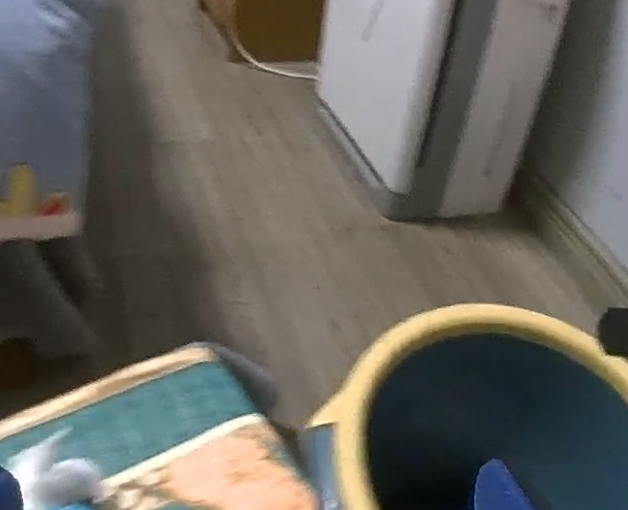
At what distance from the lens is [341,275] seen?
32.81 inches

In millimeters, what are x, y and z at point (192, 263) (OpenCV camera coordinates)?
(-167, 11, 809)

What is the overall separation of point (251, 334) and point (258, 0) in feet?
2.874

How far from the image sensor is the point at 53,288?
53.3 centimetres

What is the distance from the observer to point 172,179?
95.9cm

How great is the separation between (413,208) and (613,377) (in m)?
0.575

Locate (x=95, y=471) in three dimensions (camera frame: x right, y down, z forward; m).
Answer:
(-0.113, 0.113, 0.282)

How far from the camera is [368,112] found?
0.969m

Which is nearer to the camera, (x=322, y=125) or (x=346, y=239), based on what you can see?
(x=346, y=239)

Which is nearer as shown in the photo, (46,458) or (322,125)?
(46,458)

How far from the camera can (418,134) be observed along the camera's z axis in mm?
860

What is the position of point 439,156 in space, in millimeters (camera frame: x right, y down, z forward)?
(193, -151, 893)

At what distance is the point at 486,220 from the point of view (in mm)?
1001

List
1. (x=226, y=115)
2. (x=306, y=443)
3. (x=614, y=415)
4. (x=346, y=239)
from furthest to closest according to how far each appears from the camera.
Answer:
(x=226, y=115), (x=346, y=239), (x=614, y=415), (x=306, y=443)

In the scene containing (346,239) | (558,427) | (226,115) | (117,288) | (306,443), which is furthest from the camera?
(226,115)

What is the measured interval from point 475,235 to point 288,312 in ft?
1.234

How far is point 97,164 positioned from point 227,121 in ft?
0.920

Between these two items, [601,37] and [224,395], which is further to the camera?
[601,37]

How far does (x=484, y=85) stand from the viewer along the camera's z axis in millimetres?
830

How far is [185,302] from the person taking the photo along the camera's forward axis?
2.465 ft

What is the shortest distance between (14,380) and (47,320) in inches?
4.99

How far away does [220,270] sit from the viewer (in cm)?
80.9

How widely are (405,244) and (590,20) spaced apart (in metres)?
0.470
